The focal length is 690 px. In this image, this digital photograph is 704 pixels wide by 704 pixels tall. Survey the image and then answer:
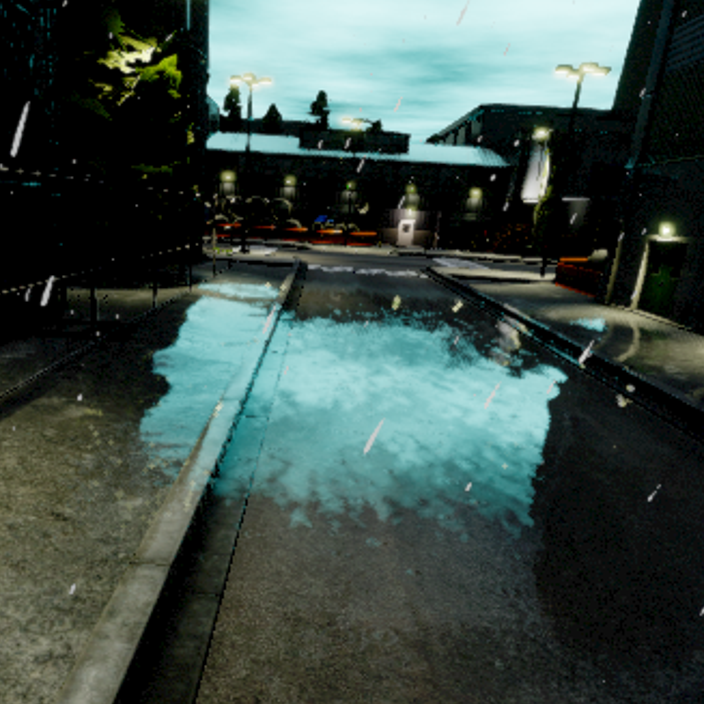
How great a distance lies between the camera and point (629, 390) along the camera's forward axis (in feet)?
46.3

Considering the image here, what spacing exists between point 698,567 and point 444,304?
20.4m

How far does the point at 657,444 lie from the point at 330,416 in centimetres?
486

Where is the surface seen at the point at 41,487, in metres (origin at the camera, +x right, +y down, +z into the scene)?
(-3.32, 1.44, 6.90)

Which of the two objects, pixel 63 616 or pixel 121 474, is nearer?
pixel 63 616

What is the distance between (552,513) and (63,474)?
545cm

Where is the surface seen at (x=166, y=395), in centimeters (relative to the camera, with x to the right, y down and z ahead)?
(-315, 75, 1139)

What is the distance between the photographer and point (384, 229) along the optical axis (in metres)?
74.6

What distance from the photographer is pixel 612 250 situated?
1195 inches

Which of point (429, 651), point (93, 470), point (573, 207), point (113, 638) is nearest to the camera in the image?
point (113, 638)

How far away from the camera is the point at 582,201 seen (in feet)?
221

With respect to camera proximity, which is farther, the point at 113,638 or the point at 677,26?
the point at 677,26

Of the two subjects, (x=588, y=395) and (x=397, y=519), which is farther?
(x=588, y=395)

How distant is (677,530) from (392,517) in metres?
3.04

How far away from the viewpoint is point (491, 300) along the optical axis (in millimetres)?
26655

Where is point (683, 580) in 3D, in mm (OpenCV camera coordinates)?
(2987, 2114, 6427)

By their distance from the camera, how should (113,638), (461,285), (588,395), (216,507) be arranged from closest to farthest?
(113,638) < (216,507) < (588,395) < (461,285)

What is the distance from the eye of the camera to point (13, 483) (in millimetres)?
6858

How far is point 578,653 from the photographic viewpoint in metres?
5.02

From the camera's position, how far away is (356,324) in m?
20.3

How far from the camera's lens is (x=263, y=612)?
16.5ft

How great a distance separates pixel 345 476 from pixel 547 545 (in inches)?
95.3

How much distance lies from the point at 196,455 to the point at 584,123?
60665 millimetres
